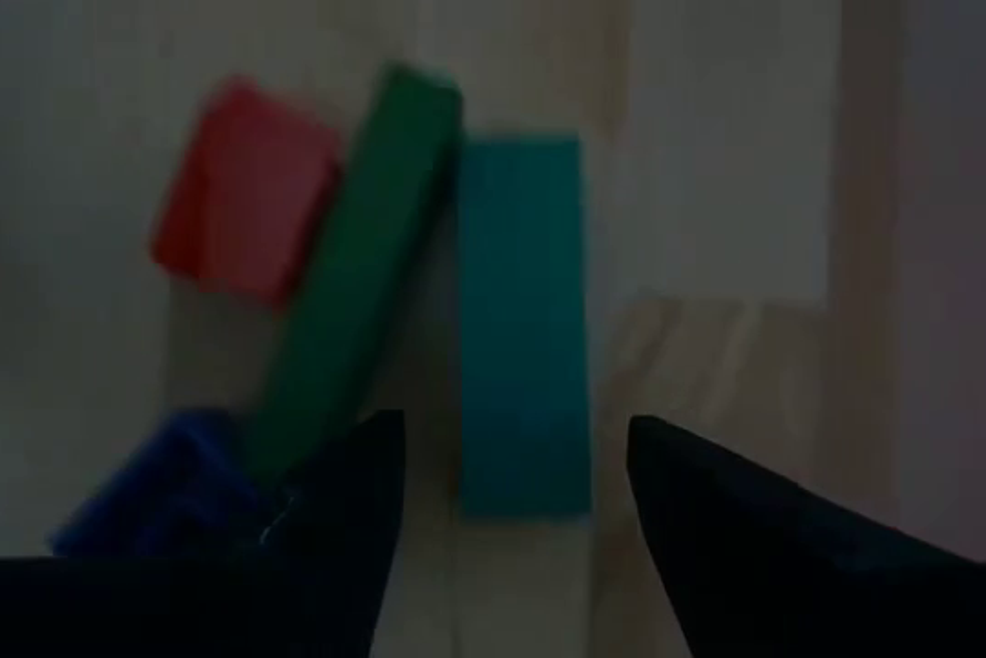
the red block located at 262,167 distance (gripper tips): 6.4cm.
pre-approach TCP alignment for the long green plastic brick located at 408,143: Left: 2.1cm, up: 5.1cm.
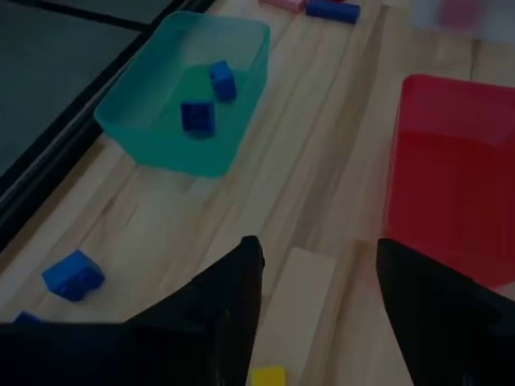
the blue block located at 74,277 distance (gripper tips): 25.1cm.
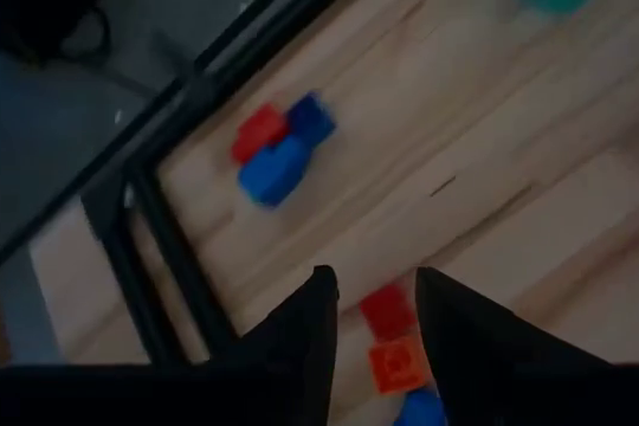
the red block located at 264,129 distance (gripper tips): 23.3cm.
